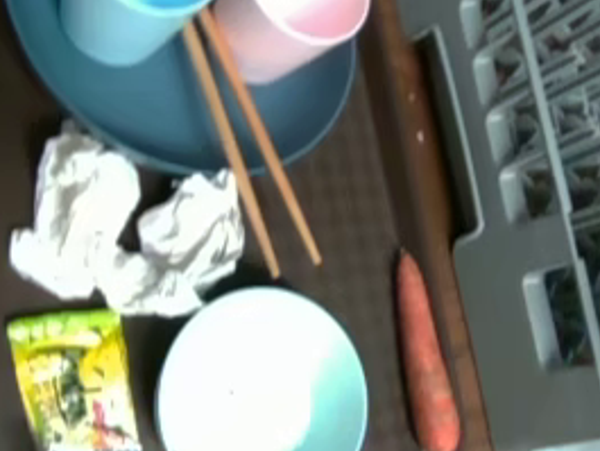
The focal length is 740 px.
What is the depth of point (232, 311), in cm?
39.3
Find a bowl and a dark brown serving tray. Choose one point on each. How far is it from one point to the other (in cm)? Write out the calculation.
Bowl: pixel (261, 409), depth ≈ 41.8 cm
Dark brown serving tray: pixel (1, 112), depth ≈ 38.7 cm
Gap across the image ≈ 21.0 cm
Depth gap = 41.8 - 38.7 = 3.1 cm
Distance = sqrt(gap across the image^2 + depth gap^2) = sqrt(21.0^2 + 3.1^2) = 21.2 cm
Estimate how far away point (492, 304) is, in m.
0.50
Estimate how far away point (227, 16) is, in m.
0.40
